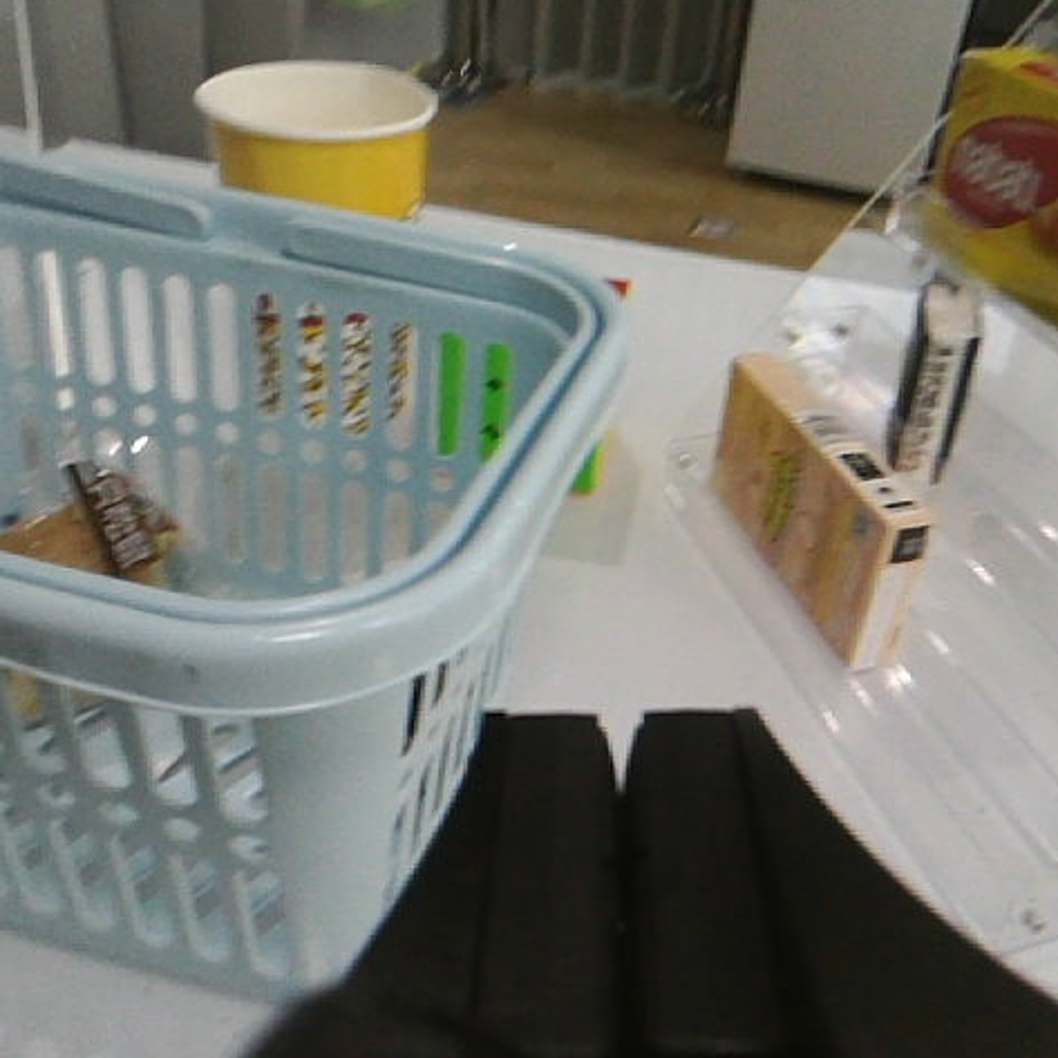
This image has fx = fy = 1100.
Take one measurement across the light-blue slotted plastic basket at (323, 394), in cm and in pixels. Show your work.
True size ≈ 26.9 cm
Edge pixels: (126, 960), (269, 200)
Size in the image = √((269 − 126)² + (960 − 200)²) = 773 px
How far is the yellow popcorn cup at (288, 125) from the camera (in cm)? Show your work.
True size ≈ 11.0 cm
Edge pixels: (199, 110), (426, 148)
Size in the image = √((426 − 199)² + (148 − 110)²) = 230 px
Distance from the camera = focal length × true size ÷ size in the image = 1100 × 11.0 ÷ 230 = 52.6 cm
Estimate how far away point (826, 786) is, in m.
0.450
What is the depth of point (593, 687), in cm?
48.7
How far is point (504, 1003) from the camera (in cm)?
7.4
